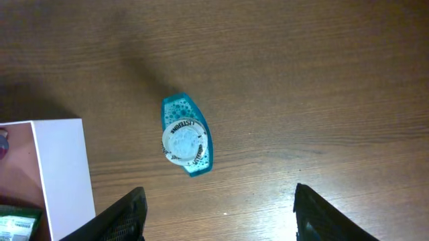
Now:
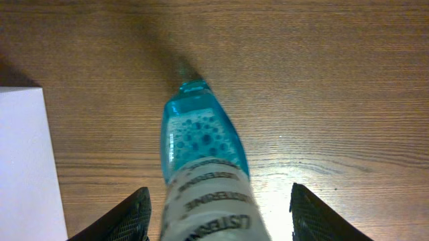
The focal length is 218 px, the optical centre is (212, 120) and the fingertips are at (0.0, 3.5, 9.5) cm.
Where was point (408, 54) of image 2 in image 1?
[325, 67]
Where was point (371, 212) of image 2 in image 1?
[332, 186]
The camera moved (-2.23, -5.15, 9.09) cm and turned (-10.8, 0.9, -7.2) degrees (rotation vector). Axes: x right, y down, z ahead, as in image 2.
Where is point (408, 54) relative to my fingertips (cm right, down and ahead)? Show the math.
In image 1: (325, 67)
Lens distortion: small
Without the rotation = (325, 67) rotated by (10.8, -0.9, 7.2) degrees = (336, 37)
Shift in x = 336 − 408 = -72 px
Pixels from centre = 336 − 212 = 124 px
Depth = (focal length × move right − pixels from centre × move ahead) ÷ shift = (218 × (-2.23) − 124 × 9.09) ÷ (-72) = (-486.14 − 1127.16) ÷ (-72) = -1613.3 ÷ (-72) = 22.4 cm
Right of the camera ≈ 20.4 cm
Down from the camera ≈ -6.9 cm
From the fingertips = (right, down, depth) − fingertips = (20.4, -6.9, 22.4) − (0.0, 3.5, 9.5) = (20.4, -10.4, 12.9) cm
Between the fingers? no
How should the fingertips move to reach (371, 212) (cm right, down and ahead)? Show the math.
In image 1: (332, 186)
Lens distortion: small
Without the rotation = (332, 186) rotated by (10.8, -0.9, 7.2) degrees = (316, 156)
Shift in y = 156 − 212 = -56 px
Pixels from centre = 156 − 120 = 36 px
Depth = (focal length × move down − pixels from centre × move ahead) ÷ shift = (218 × (-5.15) − 36 × 9.09) ÷ (-56) = (-1122.7 − 327.24) ÷ (-56) = -1449.94 ÷ (-56) = 25.9 cm
Right of the camera ≈ 19.1 cm
Down from the camera ≈ 11.1 cm
From the fingertips = (right, down, depth) − fingertips = (19.1, 11.1, 25.9) − (0.0, 3.5, 9.5) = (19.1, 7.6, 16.4) cm
Between the fingers? no
